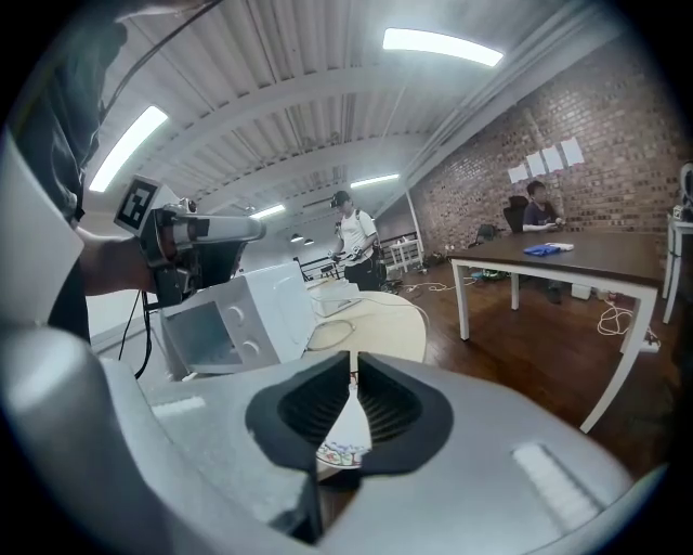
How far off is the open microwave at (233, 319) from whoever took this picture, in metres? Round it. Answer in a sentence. Looking through the camera, the open microwave at (233, 319) is about 0.28 metres away.
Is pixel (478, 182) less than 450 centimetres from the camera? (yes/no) yes
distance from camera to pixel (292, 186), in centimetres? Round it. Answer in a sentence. Relative to the camera, pixel (292, 186) sits at a depth of 376 centimetres.
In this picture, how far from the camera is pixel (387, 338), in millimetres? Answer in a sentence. The estimated depth of pixel (387, 338) from the camera is 385 millimetres.
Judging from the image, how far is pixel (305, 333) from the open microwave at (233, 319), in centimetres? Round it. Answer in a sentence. Going straight from pixel (305, 333) to the open microwave at (233, 319) covers 21 centimetres.
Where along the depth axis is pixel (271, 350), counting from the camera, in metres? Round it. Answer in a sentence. From the viewpoint of this photo, pixel (271, 350) is 0.28 metres away.
